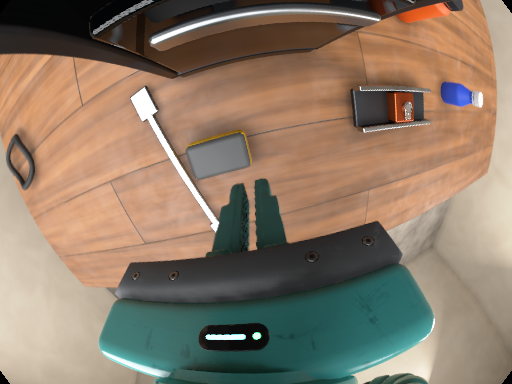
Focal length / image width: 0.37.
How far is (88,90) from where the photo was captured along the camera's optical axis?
17.8cm

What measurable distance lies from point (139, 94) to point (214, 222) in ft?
0.742

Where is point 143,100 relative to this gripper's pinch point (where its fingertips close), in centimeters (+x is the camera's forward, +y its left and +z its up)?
(4.7, 14.7, 12.2)

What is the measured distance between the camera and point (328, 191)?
11.98 inches

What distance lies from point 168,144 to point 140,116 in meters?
0.059

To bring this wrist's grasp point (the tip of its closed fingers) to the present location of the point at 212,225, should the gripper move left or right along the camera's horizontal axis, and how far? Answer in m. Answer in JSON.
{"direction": "left", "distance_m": 0.068}

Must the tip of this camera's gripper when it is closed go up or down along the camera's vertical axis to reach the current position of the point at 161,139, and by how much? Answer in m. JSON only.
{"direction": "up", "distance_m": 0.072}

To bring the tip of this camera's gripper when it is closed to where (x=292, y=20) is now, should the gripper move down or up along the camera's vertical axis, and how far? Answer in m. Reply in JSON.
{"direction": "up", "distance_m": 0.077}

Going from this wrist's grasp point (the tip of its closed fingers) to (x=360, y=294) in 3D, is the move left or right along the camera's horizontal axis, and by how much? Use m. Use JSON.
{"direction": "right", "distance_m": 0.031}

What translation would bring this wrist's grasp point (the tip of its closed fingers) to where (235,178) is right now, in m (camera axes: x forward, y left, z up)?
(0.123, 0.027, 0.020)

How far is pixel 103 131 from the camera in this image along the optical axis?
8.41 inches

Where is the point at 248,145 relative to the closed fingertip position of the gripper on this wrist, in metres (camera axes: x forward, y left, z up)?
(0.103, 0.007, 0.064)

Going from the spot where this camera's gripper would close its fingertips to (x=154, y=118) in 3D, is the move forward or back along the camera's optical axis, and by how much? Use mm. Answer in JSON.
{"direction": "forward", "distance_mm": 62}

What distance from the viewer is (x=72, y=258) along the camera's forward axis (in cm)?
32.5

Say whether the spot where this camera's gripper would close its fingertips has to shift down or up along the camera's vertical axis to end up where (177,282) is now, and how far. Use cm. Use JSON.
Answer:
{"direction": "down", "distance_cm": 3.3}

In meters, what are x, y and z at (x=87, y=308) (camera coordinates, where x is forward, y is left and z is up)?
(1.165, 1.833, -1.268)

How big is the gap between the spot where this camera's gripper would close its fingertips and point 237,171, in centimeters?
12.5

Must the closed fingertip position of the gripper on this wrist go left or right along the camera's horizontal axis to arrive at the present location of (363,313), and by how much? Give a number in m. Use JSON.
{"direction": "right", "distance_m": 0.030}

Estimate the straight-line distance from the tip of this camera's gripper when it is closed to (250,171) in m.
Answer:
0.125
